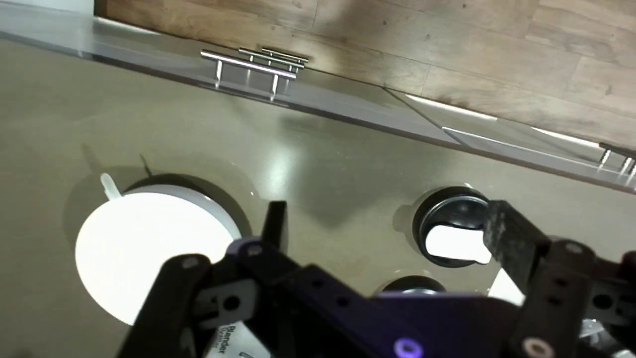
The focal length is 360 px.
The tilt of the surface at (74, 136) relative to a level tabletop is 0°.
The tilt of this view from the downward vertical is 20°.
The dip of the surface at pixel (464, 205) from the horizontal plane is 21°.
